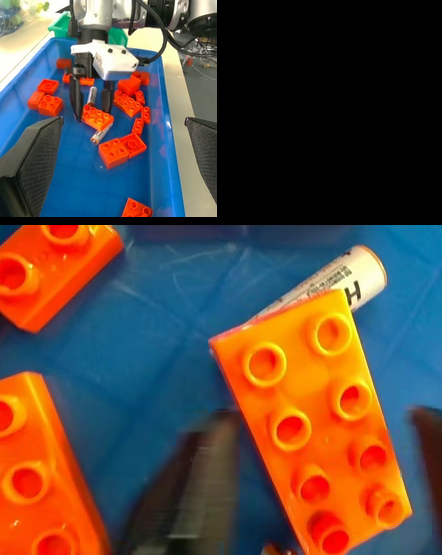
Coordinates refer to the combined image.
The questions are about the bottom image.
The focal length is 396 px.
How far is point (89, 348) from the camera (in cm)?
10.6
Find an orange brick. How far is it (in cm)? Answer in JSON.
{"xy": [317, 448], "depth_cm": 9.4}
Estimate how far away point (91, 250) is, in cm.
9.6
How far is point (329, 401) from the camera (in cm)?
9.3
